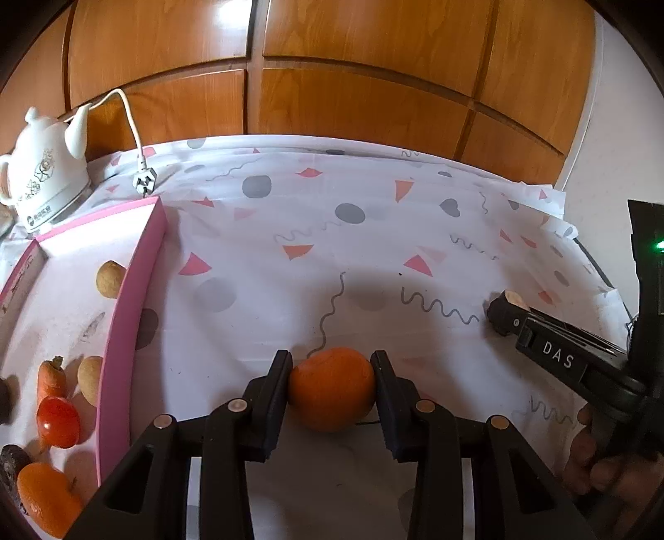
Can you tell if pixel column 451, row 358 is more than 30cm away from the camera?
Nope.

Q: distance between pixel column 467, row 406 and pixel column 162, row 376 in cm? Leave out the unit.
17.2

Which is nearer in depth, pixel column 162, row 376 or pixel column 415, row 121?
pixel column 162, row 376

I need the actual distance from pixel column 491, row 397 to pixel column 451, row 358, not the on-screen one. (Unit: cm) Leave out the unit.
4.0

Camera-to-pixel column 467, row 406 range in cm? Leave out the unit.
12.3

Where along the depth axis is pixel column 304, row 85, counting from the camera in cm? Leave out the unit.
29.7

Is pixel column 453, row 173 nearer the camera than pixel column 491, row 397, or is it the reverse?
pixel column 491, row 397

